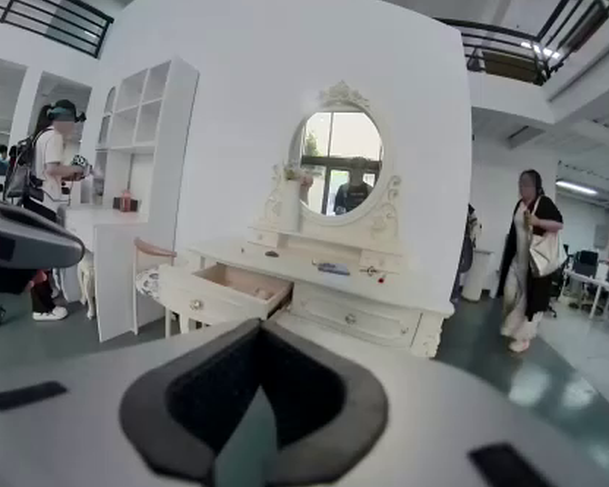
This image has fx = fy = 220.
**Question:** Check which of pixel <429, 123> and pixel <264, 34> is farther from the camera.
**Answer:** pixel <264, 34>

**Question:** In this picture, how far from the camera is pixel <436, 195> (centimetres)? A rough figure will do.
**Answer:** 87 cm

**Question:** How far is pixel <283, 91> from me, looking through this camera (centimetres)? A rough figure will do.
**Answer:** 99 cm

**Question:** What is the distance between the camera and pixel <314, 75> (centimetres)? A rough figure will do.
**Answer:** 93 cm

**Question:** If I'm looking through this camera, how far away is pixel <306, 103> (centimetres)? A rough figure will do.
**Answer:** 97 cm

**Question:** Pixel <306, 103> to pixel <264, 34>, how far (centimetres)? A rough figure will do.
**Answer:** 61 cm

